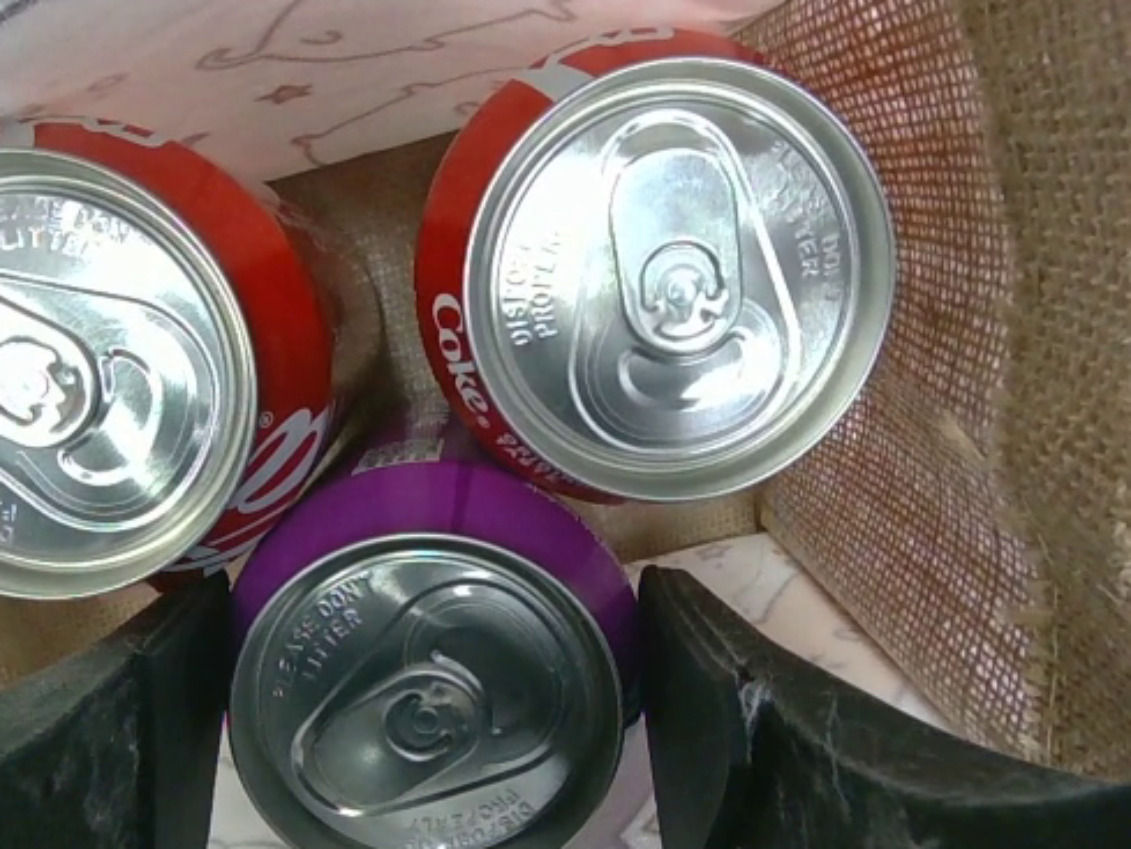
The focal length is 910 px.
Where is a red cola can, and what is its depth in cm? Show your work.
Location: (655, 246)
Edges: (417, 266), (893, 266)
Apparent size = 893 - 417 = 476 px
True size ≈ 6.1 cm
Distance = focal length × true size / apparent size = 910 × 6.1 / 476 = 11.7 cm
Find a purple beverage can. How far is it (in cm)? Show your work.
Location: (435, 623)
Edges: (294, 845), (560, 507)
Apparent size = √((560 - 294)² + (845 - 507)²) = 430 px
True size ≈ 6.1 cm
Distance = focal length × true size / apparent size = 910 × 6.1 / 430 = 12.9 cm
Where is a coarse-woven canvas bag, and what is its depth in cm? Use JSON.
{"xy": [1004, 56], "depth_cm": 9.3}
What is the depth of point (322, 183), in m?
0.212
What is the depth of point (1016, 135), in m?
0.095
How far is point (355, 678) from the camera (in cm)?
12.4
